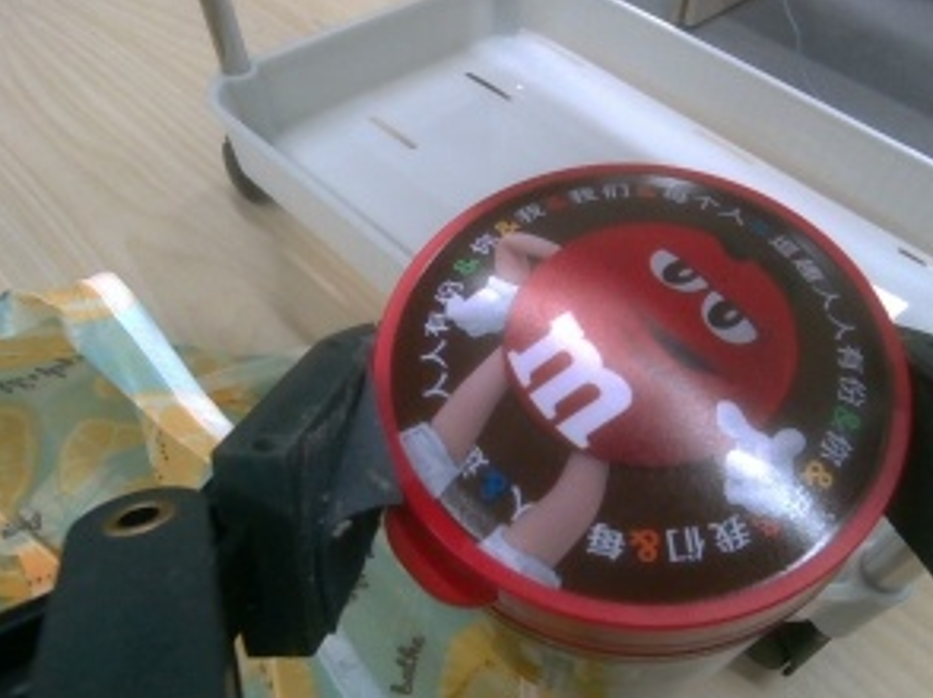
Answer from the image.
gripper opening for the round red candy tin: 61 millimeters
